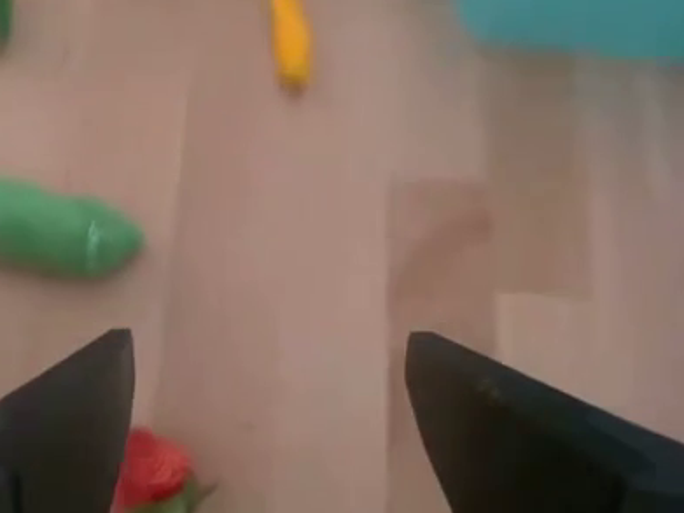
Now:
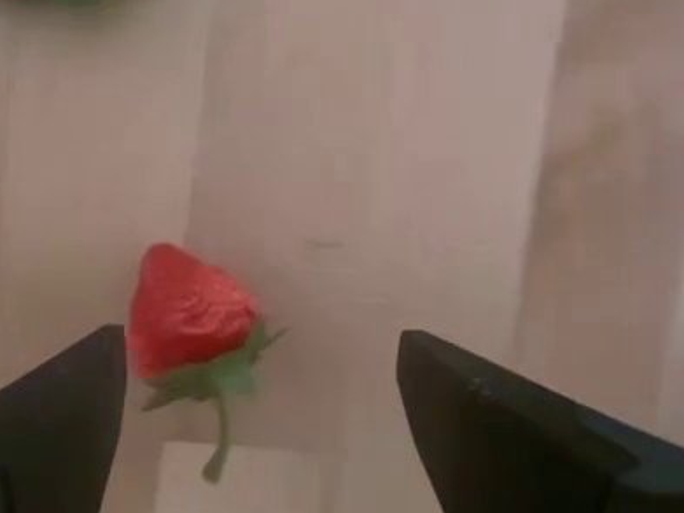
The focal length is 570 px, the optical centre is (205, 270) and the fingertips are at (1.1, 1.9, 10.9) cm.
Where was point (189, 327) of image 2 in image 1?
[151, 480]
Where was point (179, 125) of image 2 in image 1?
[149, 350]
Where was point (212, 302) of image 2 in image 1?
[164, 463]
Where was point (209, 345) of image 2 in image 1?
[161, 490]
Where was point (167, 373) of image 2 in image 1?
[135, 508]
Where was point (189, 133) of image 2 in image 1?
[156, 354]
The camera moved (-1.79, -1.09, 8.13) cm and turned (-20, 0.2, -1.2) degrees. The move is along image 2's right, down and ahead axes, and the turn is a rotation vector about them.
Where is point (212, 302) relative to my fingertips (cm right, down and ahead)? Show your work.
In image 1: (164, 463)
Lens distortion: small
Without the rotation = (164, 463) rotated by (20, -0.2, 1.2) degrees = (162, 256)
Disparity in x = 162 − 212 = -50 px
Pixels from centre = 162 − 205 = -43 px
Depth = (focal length × move right − pixels from centre × move ahead) / disparity = (570 × (-1.79) − (-43) × 8.13) / (-50) = (-1020.3 − (-349.59)) / (-50) = -670.71 / (-50) = 13.4 cm
Right of the camera = (x − centre x) × depth / focal length = (212 − 205) × 13.4 / 570 = 0.2 cm
Down from the camera = (y − centre y) × depth / focal length = (302 − 270) × 13.4 / 570 = 0.8 cm
From the fingertips = (right, down, depth) − fingertips = (0.2, 0.8, 13.4) − (1.1, 1.9, 10.9) = (-0.9, -1.1, 2.5) cm
Between the fingers? no
